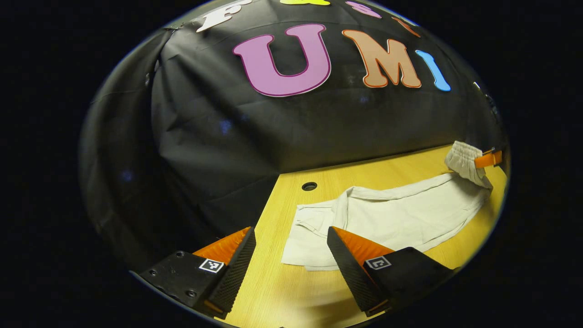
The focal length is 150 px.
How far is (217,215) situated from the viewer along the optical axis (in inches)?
24.05

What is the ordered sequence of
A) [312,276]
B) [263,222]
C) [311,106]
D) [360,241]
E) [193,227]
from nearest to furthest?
[360,241]
[312,276]
[263,222]
[311,106]
[193,227]

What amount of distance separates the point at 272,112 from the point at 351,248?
18.56 inches

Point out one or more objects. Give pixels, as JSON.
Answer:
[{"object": "wooden table", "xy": [291, 291]}, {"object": "gathered waistband", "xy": [462, 161]}]

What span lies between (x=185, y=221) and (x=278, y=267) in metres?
0.545

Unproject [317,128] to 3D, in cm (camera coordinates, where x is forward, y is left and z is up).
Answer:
(48.5, -9.2, 15.3)

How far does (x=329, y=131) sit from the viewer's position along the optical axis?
0.489 m

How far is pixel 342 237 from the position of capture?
4.44 inches

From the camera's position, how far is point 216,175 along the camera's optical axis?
546 millimetres

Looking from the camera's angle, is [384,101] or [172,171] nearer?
[384,101]

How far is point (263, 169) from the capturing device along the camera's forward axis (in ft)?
1.905

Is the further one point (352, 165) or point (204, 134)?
point (352, 165)

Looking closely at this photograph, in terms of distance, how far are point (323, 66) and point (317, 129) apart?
254 millimetres

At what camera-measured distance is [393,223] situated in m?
0.219

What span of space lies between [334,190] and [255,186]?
328 millimetres

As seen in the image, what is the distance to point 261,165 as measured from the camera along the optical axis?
57.1cm

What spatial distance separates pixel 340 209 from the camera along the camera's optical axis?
311 millimetres

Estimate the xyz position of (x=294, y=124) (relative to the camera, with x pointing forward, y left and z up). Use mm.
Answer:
(480, -14, 167)
